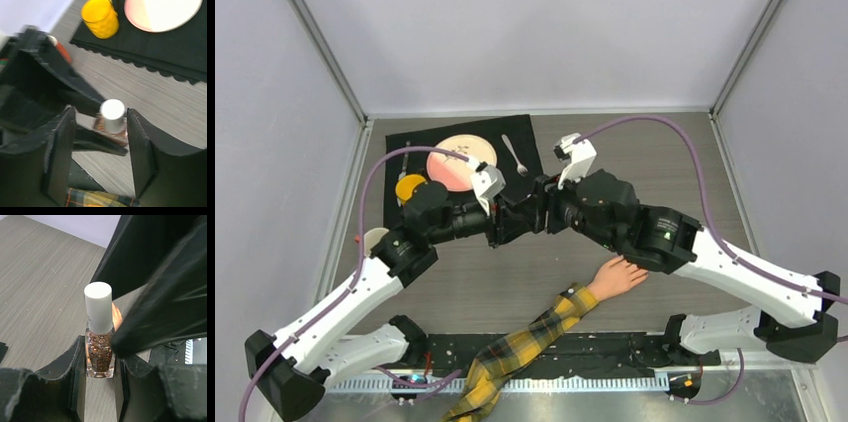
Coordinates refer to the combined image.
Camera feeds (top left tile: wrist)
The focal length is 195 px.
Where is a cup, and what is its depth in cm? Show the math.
Location: (99, 17)
Edges: (85, 24), (116, 11)
Size in the image = √((116 − 85)² + (24 − 11)²) = 34 px
Actual size ≈ 9.3 cm
Distance from the camera = focal length × actual size / size in the image = 195 × 9.3 / 34 = 53.3 cm
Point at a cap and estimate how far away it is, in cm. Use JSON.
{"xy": [112, 110], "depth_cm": 13.5}
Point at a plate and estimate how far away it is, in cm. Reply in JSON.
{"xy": [164, 1], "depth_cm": 55.1}
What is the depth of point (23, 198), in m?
0.060
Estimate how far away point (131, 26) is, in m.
0.567
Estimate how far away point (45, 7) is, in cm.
69.4
